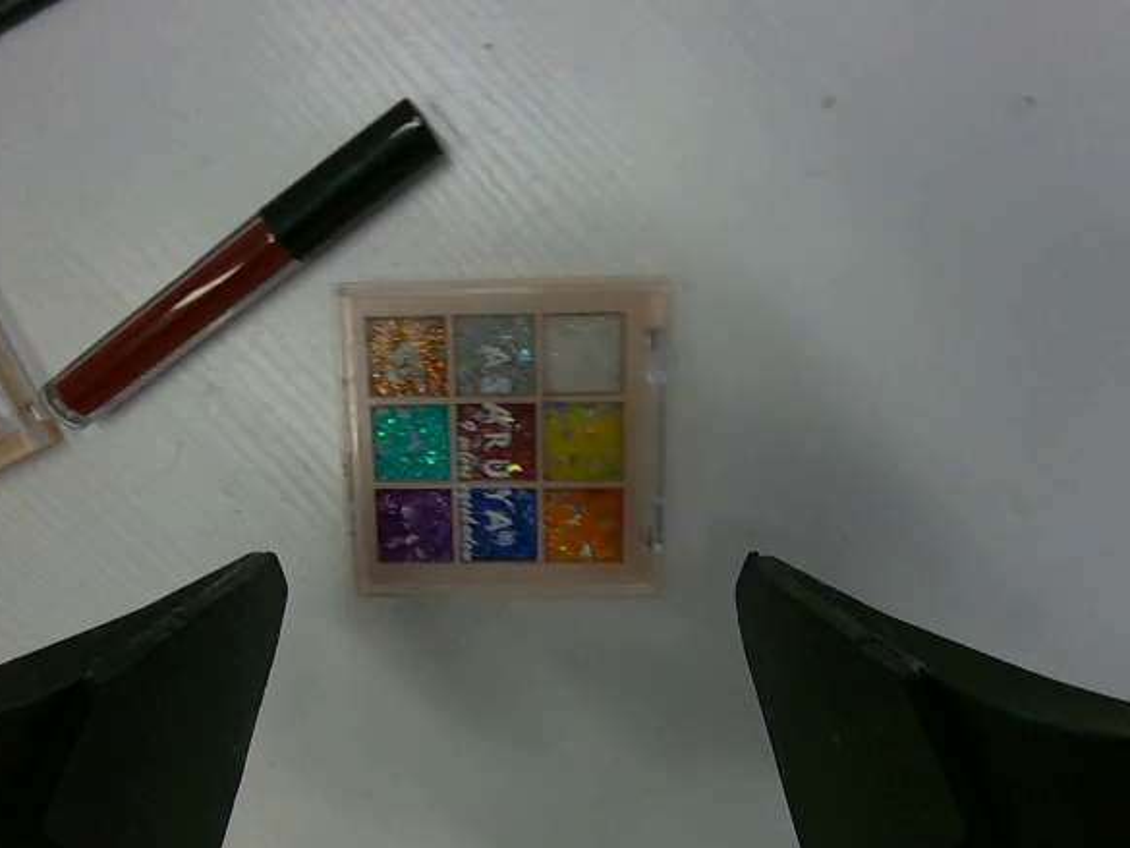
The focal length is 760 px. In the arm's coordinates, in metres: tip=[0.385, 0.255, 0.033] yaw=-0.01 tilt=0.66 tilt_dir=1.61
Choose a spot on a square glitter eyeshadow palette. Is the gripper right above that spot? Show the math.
Square glitter eyeshadow palette: at (505, 400)
Where the gripper would land: (511, 527)
Error right in the image ≈ -0.001 m
Error up in the image ≈ 0.029 m
Image right, in the arm's axes = (cos(yaw), sin(yaw)) = (cos(-0.01), sin(-0.01)) = (1.000, -0.010)
Image up, in the arm's axes = (-sin(yaw), cos(yaw)) = (0.010, 1.000)
Move = error right * image right + error up * image up = -0.001 * (1.000, -0.010) + 0.029 * (0.010, 1.000) = (-0.001, 0.029) m
Goal = tip + move = (0.385, 0.255) + (-0.001, 0.029) = (0.384, 0.284) m
Distance to move = sqrt((-0.001)^2 + 0.029^2) = 0.029 m
Lined up (within 0.02 m)? 0.029 >= 0.02, so no
